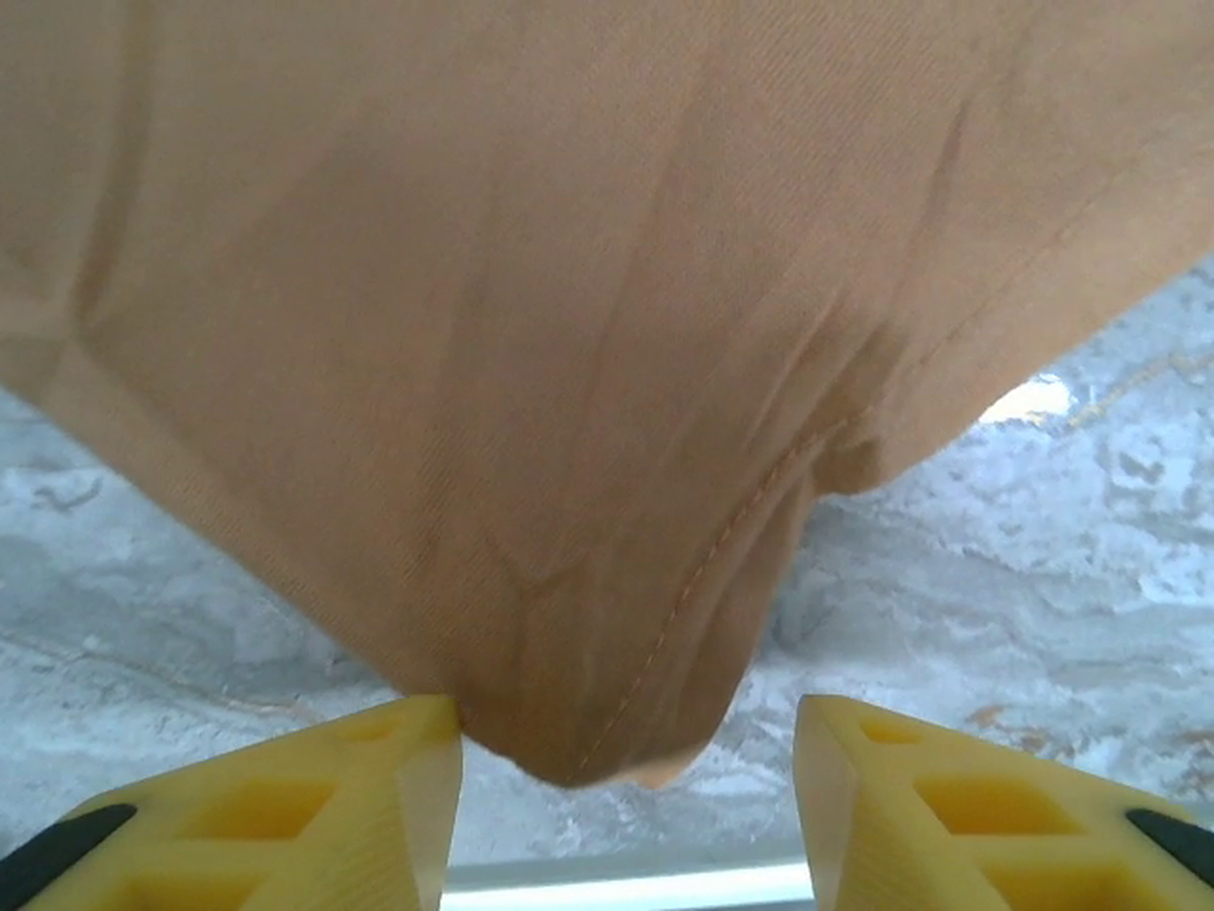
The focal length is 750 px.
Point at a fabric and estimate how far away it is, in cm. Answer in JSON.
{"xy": [499, 317], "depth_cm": 8.4}
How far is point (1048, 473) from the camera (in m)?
0.096
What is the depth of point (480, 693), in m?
0.103
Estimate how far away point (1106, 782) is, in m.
0.068
